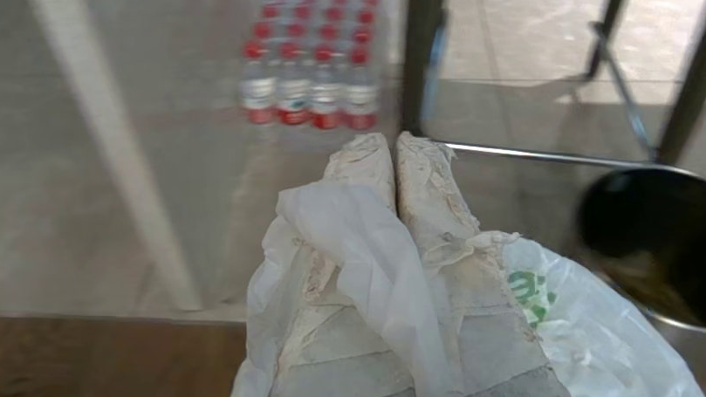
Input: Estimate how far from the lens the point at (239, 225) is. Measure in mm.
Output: about 965mm
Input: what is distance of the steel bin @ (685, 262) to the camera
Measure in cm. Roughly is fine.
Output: about 66cm
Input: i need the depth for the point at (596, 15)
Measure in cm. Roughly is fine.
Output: about 142cm
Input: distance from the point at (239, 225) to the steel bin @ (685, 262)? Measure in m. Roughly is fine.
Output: about 0.66m
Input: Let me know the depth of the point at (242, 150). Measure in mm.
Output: about 1031mm
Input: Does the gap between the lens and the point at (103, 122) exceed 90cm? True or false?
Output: false
